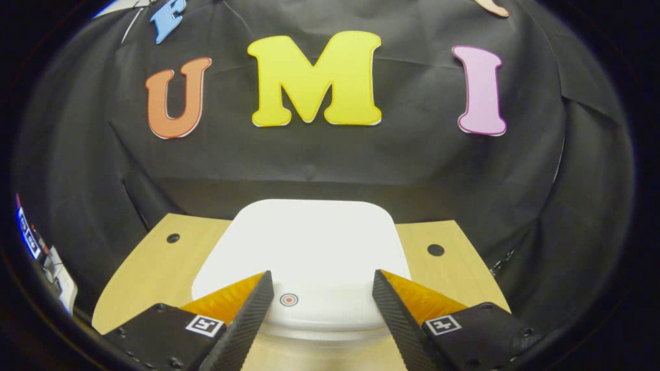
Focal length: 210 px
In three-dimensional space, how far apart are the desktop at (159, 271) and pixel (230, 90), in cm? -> ~62.4cm
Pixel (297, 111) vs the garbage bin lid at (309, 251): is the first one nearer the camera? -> no
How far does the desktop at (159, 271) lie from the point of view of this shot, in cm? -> Its depth is about 38.4cm.
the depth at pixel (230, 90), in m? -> It's about 0.474m away.
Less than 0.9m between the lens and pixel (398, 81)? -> yes
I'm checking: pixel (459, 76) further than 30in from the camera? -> no
